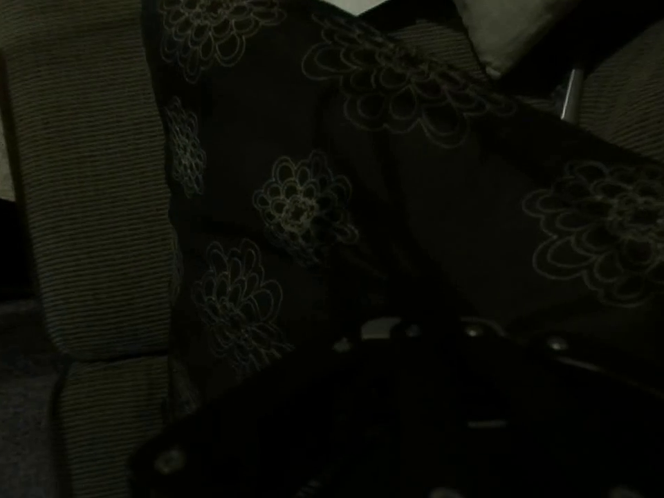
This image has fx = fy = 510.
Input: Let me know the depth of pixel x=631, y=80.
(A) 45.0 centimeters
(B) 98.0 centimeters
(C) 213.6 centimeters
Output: A
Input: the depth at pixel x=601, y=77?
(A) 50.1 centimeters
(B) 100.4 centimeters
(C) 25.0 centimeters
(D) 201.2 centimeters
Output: A
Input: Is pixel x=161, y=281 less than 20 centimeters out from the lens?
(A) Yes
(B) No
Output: B
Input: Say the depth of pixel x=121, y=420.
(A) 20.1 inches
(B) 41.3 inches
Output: A
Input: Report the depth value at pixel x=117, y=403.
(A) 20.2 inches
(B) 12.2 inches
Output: A
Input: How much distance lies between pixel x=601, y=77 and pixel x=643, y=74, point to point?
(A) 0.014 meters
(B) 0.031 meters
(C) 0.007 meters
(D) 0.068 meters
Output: D
